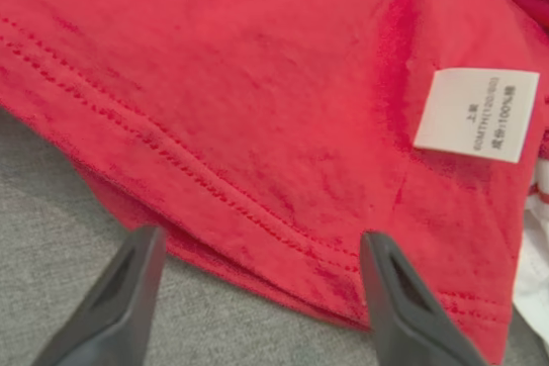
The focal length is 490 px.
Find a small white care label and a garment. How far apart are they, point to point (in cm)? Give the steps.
Small white care label: pixel (477, 112), depth ≈ 13.8 cm
Garment: pixel (212, 36), depth ≈ 12.4 cm
Offset in the image plane ≈ 7.6 cm
Depth offset = 13.8 - 12.4 = 1.4 cm
Total distance = √(offset in the image plane² + depth offset²) = √(7.6² + 1.4²) = 7.7 cm
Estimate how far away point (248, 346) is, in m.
0.130
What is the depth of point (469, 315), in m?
0.135
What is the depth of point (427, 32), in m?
0.155
